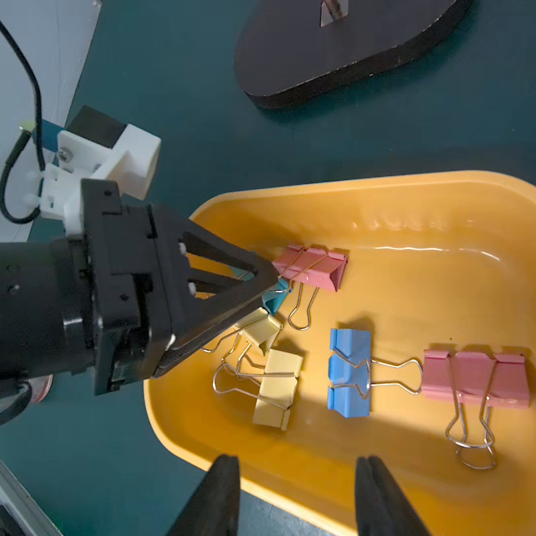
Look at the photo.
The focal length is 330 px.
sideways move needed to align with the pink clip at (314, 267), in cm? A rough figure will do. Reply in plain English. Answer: The left/right displacement of the pink clip at (314, 267) relative to the tool tip is 2 cm right.
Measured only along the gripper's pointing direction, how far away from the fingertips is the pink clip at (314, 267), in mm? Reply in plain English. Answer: Moving straight along its axis, the tool tip reaches the level of the pink clip at (314, 267) after 168 mm.
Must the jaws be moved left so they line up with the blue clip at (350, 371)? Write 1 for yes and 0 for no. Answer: 0
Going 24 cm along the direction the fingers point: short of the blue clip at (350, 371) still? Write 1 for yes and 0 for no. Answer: 0
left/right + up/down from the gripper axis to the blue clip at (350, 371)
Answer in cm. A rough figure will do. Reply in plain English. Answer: In the gripper frame, pointing the fingers straight at the blue clip at (350, 371) calls for a shift of 4 cm right and 5 cm down.
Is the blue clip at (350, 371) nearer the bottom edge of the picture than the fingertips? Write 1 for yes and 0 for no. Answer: 0.
